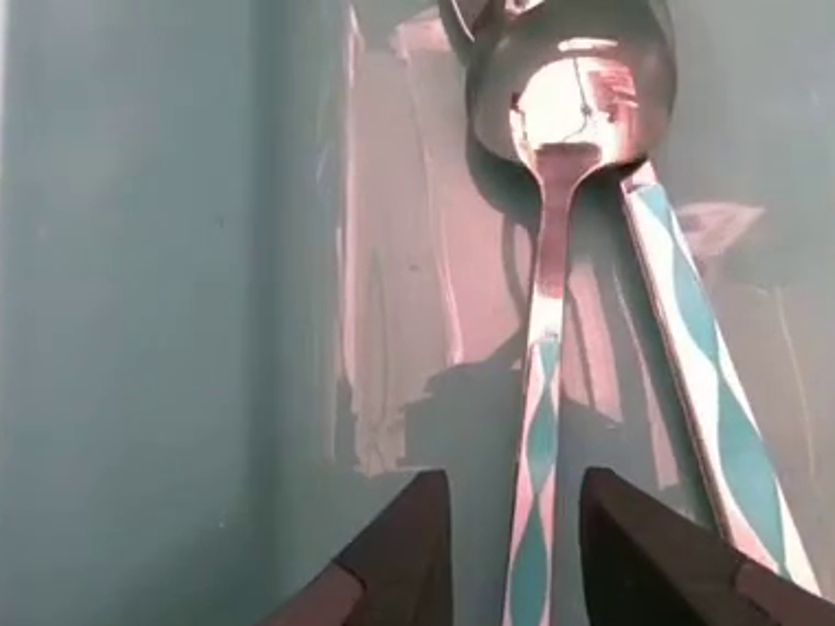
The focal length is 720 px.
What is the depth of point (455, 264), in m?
0.136
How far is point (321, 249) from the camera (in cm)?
13.6
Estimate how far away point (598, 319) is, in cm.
13.4
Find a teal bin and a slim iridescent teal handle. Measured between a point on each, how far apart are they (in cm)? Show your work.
Teal bin: at (831, 168), depth ≈ 13.7 cm
Slim iridescent teal handle: at (735, 460), depth ≈ 12.6 cm
Offset across the image ≈ 6.0 cm
Depth offset = 13.7 - 12.6 = 1.1 cm
Total distance = √(offset across the image² + depth offset²) = √(6.0² + 1.1²) = 6.1 cm
